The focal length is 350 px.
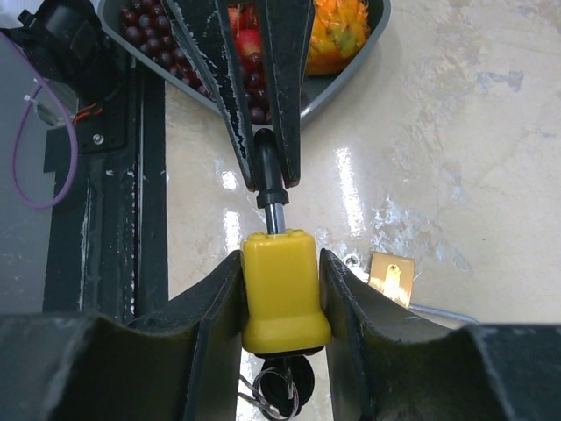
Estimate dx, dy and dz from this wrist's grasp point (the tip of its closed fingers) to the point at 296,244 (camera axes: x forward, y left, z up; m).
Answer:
(-0.043, -0.004, 0.009)

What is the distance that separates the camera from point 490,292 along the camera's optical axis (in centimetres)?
35.9

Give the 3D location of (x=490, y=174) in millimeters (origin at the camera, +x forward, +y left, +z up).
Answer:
(395, -235, 47)

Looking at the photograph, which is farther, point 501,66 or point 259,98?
point 501,66

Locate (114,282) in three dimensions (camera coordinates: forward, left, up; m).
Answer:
(0.404, 0.204, -0.079)

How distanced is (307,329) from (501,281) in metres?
0.341

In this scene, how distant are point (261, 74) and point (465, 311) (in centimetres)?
34.1

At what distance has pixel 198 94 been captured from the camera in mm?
397

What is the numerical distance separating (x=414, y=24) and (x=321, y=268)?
0.466m

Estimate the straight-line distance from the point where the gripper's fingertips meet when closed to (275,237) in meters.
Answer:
0.043

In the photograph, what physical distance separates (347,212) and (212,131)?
0.678 feet

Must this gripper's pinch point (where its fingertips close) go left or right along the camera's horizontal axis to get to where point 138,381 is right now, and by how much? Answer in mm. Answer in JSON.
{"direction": "left", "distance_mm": 18}

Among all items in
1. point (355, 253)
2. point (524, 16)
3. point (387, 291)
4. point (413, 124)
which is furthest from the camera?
point (524, 16)

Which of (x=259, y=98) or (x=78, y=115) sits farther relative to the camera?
(x=78, y=115)

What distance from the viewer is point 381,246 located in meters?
0.386

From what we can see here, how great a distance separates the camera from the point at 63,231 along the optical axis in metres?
0.428

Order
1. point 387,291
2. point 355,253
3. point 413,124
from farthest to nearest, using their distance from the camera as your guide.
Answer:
point 413,124
point 355,253
point 387,291

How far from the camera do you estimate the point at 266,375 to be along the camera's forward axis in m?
0.115

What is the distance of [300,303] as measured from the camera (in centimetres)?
10.5

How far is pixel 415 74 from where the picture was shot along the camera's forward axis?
44.5 cm

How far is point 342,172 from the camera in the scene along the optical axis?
1.366 feet

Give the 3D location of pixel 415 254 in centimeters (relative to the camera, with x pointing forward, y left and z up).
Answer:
(37.9, -14.1, -4.3)

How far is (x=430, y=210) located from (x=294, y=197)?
0.158 metres

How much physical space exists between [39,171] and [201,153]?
223mm

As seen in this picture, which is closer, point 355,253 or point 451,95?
point 355,253

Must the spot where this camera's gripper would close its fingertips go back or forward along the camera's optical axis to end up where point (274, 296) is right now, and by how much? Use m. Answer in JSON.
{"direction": "back", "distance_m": 0.044}

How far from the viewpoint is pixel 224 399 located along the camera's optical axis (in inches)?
3.52
